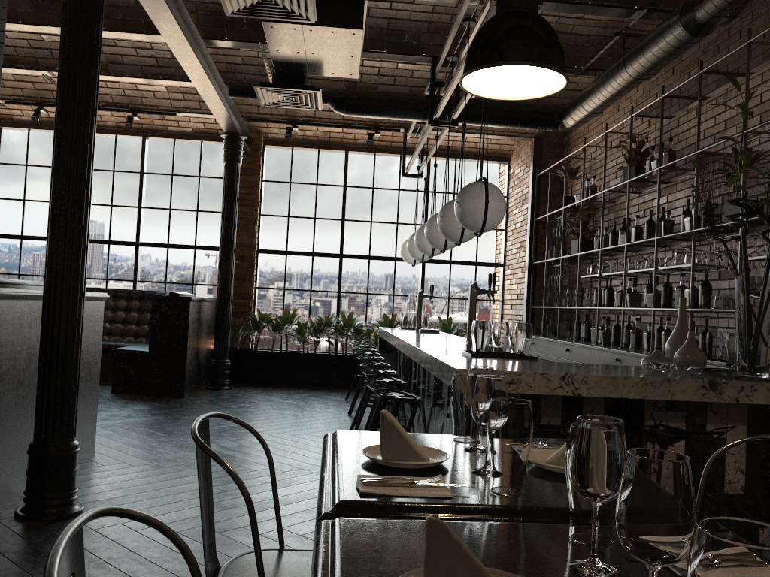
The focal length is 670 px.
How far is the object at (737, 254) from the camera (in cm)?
434.8
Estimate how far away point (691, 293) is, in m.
5.029
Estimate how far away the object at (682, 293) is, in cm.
522.9
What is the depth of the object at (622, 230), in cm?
638.1
